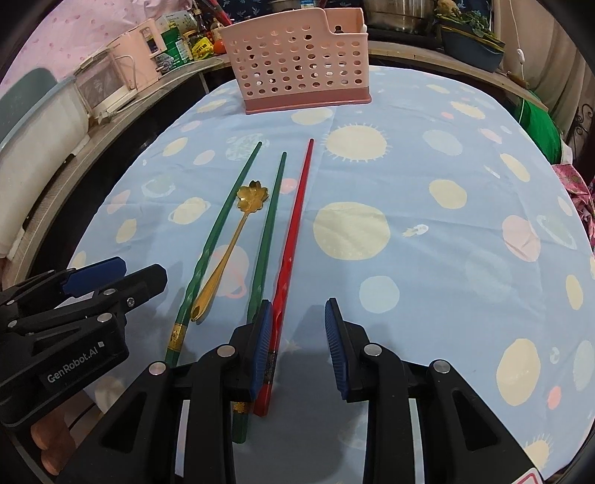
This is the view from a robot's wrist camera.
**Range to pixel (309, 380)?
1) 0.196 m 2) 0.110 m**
2) 0.110 m

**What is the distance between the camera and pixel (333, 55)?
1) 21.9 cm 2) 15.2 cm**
1) 21.9 cm

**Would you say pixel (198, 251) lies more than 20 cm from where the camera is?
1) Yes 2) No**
2) No

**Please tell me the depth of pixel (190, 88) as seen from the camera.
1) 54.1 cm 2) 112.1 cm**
1) 54.1 cm

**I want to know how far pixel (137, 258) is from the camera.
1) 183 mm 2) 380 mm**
1) 183 mm

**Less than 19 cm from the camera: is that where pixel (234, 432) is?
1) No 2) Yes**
2) Yes

